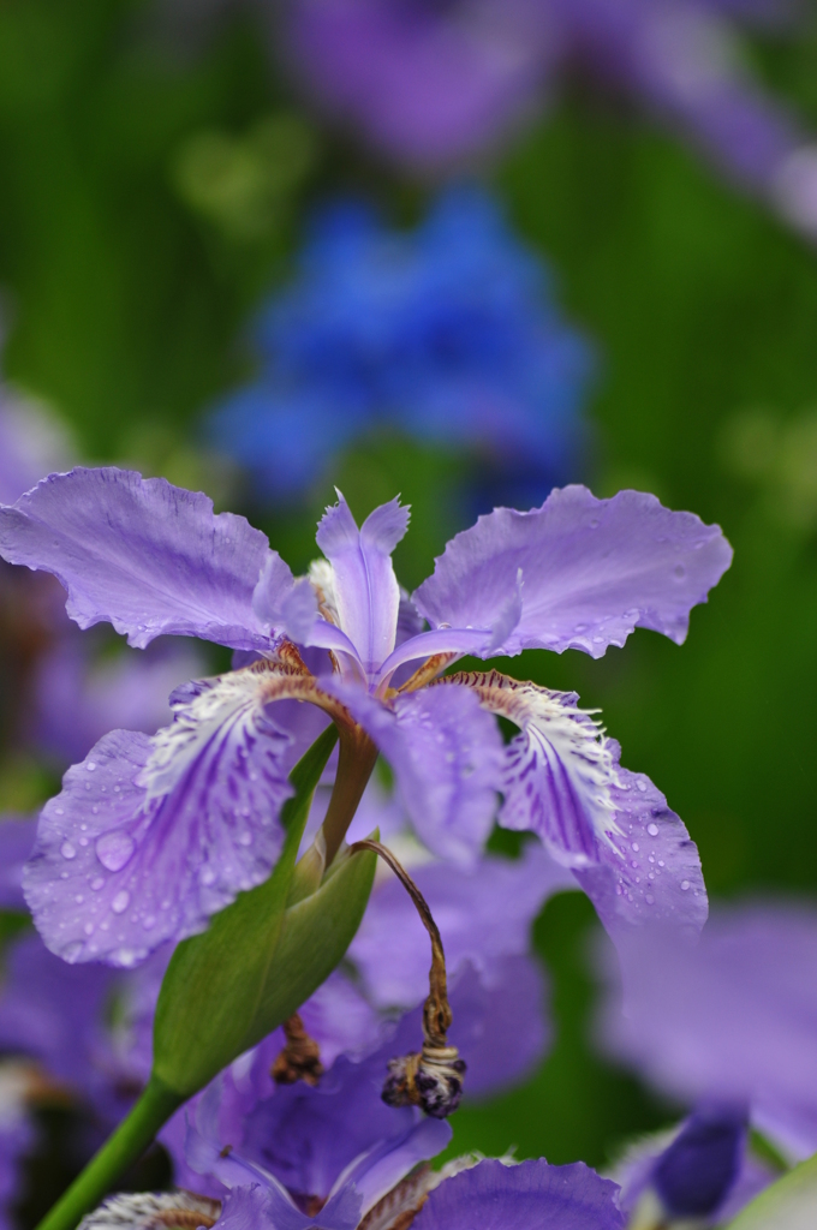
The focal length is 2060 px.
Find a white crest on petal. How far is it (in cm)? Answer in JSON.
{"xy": [552, 764], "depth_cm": 28.0}
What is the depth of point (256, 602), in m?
0.281
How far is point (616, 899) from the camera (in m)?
0.271
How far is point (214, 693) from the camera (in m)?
0.282
